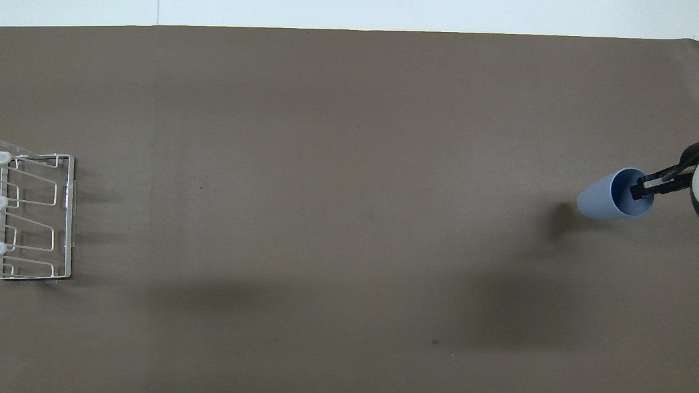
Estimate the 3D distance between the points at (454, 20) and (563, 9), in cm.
21.7
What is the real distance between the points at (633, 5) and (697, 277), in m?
0.545
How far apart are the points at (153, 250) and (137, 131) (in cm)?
23.3
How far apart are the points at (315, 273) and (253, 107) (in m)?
0.344
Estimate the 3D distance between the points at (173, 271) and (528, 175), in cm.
69.4
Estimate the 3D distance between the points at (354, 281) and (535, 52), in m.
0.567
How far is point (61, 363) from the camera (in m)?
0.822
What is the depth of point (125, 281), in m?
0.840
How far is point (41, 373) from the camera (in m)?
0.822
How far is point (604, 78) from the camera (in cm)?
88.2
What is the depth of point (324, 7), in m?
0.891
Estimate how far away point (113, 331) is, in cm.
83.3
